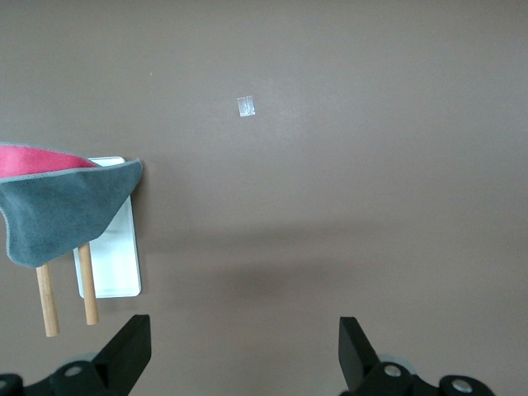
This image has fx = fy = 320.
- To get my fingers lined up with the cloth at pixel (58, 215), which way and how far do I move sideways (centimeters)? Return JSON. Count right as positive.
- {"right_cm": -23.9}
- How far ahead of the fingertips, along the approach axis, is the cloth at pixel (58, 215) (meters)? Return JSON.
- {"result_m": 0.218}
